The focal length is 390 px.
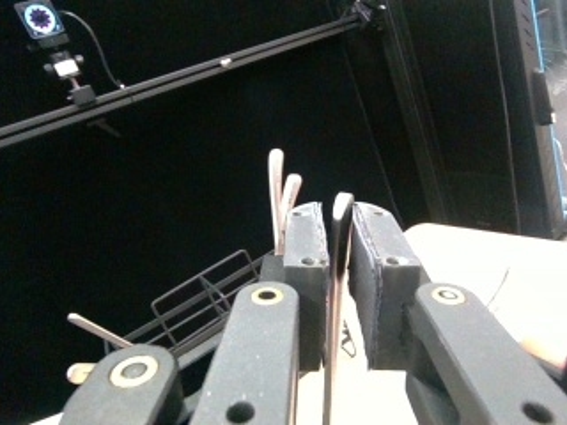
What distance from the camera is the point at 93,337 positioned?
1091mm

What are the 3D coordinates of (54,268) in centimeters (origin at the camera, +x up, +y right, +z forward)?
(-14.6, -59.9, 103.3)

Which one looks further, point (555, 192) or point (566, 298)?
point (555, 192)

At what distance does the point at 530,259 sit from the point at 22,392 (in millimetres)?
1204

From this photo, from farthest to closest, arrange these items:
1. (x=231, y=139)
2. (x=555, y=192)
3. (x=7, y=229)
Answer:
(x=555, y=192) > (x=231, y=139) > (x=7, y=229)

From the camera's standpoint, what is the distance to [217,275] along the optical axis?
1228mm

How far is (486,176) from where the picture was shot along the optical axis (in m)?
1.34

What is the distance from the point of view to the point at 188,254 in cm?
118.7

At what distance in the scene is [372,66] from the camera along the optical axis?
1382mm

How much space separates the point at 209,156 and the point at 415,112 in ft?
2.54

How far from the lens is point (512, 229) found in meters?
1.36

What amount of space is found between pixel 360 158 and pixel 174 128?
0.66 metres

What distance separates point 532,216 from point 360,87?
2.575 ft

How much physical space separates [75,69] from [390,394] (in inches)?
38.46

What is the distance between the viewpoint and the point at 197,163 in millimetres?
1165

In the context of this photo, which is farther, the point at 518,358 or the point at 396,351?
the point at 396,351

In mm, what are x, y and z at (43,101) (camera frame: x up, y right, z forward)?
(268, -579, 954)

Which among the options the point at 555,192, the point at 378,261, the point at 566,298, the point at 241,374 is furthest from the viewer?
the point at 555,192

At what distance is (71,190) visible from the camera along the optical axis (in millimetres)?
1033

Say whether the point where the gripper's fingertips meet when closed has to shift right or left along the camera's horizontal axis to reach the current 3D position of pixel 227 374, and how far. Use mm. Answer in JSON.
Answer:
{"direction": "left", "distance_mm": 22}

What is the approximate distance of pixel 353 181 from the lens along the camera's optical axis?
1.41m

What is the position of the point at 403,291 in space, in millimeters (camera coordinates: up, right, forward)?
(-16, 24, 77)

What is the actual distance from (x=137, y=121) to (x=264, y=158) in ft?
1.28

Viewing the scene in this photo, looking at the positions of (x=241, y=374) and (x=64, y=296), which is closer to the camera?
(x=241, y=374)

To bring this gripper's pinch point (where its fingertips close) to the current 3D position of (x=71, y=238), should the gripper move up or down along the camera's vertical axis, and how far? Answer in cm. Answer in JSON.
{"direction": "down", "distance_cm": 6.2}

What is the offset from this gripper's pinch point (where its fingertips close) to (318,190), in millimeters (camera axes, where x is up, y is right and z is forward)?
(84, 107, 1233)

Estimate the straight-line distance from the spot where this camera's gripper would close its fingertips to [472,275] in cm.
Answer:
42.7
